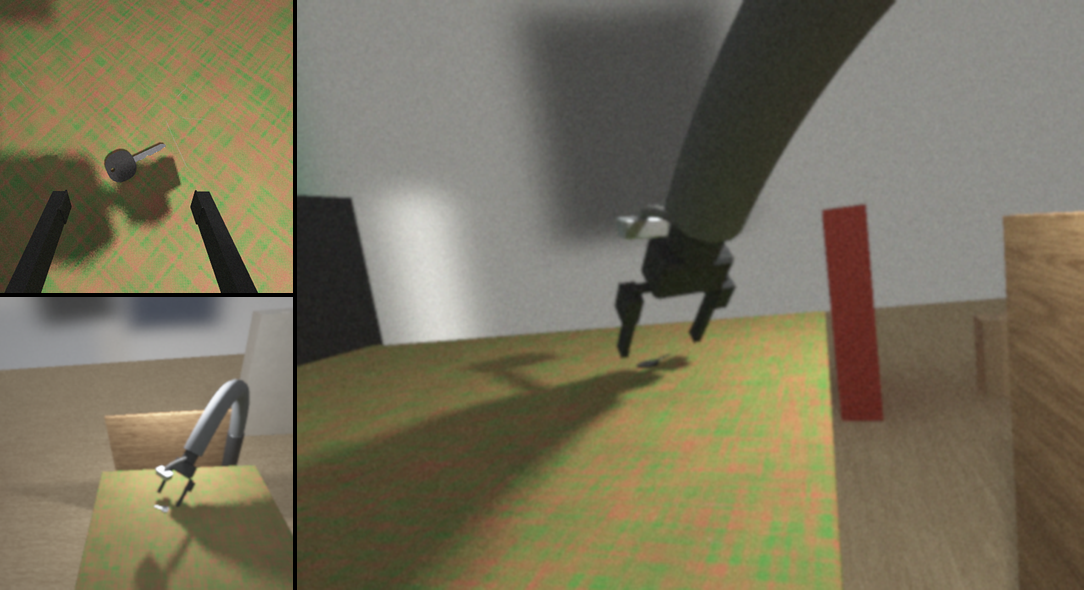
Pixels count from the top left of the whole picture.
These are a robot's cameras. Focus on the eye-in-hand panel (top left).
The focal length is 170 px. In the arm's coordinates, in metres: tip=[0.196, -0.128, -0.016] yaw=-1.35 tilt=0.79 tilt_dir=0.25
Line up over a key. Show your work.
Key: pixel (126, 163)
Spot straight below the gripper: (131, 194)
Offset right in the picture: about -0.005 m
Offset up in the picture: about 0.028 m
Picture right, in the arm's axes = (cos(yaw), sin(yaw)) = (cos(-1.35), sin(-1.35)) = (0.219, -0.976)
Picture up, in the arm's axes = (-sin(yaw), cos(yaw)) = (0.976, 0.219)
Move = offset right * picture right + offset up * picture up = -0.005 * (0.219, -0.976) + 0.028 * (0.976, 0.219) = (0.026, 0.011) m
New position = tip + move = (0.196, -0.128) + (0.026, 0.011) = (0.222, -0.117) m
Distance to move = sqrt(0.026^2 + 0.011^2) = 0.028 m
Already lined up (within 0.02 m)? 0.028 >= 0.02, so no
